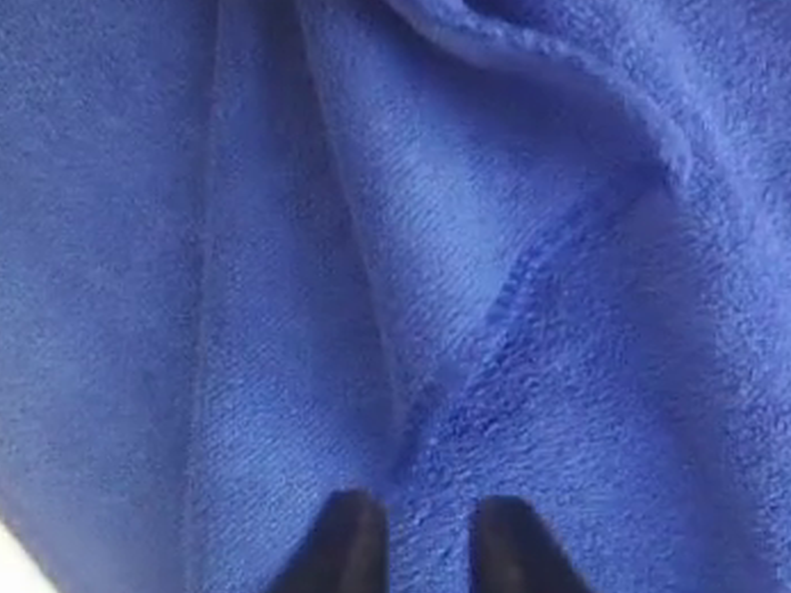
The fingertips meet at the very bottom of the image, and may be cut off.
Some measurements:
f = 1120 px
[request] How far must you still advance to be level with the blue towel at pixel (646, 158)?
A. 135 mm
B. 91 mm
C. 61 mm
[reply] B
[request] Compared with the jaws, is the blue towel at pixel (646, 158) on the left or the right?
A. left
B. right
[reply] B
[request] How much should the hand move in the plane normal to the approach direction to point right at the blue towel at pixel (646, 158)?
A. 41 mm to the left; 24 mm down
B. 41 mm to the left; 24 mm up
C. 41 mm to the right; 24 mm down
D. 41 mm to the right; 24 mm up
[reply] D
